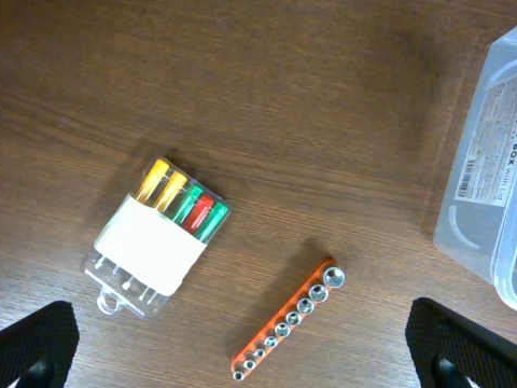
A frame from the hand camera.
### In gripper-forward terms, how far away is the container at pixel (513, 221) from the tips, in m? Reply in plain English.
The fingertips would come level with the container at pixel (513, 221) after a forward move of 0.079 m.

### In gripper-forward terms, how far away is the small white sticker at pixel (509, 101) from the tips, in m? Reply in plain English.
The fingertips would come level with the small white sticker at pixel (509, 101) after a forward move of 0.136 m.

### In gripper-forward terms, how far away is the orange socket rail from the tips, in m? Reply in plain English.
The fingertips would come level with the orange socket rail after a forward move of 0.141 m.

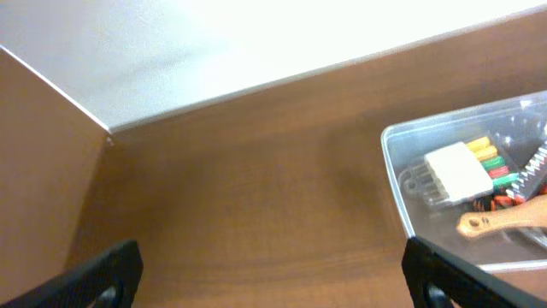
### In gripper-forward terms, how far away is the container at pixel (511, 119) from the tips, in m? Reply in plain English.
The fingertips would come level with the container at pixel (511, 119) after a forward move of 0.276 m.

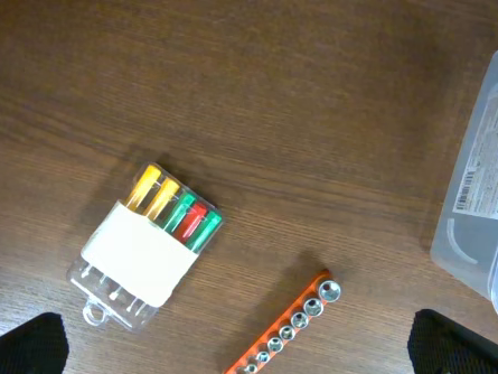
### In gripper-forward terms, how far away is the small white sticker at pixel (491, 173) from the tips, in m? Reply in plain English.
The fingertips would come level with the small white sticker at pixel (491, 173) after a forward move of 0.127 m.

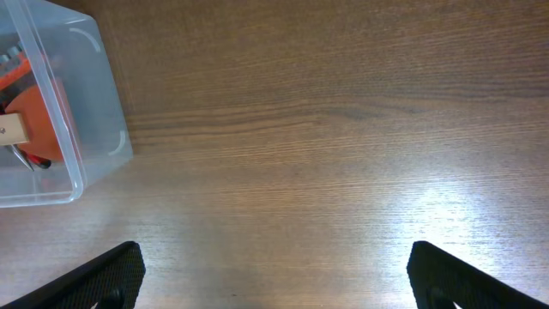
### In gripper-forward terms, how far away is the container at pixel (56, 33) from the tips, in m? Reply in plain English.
The fingertips would come level with the container after a forward move of 0.192 m.

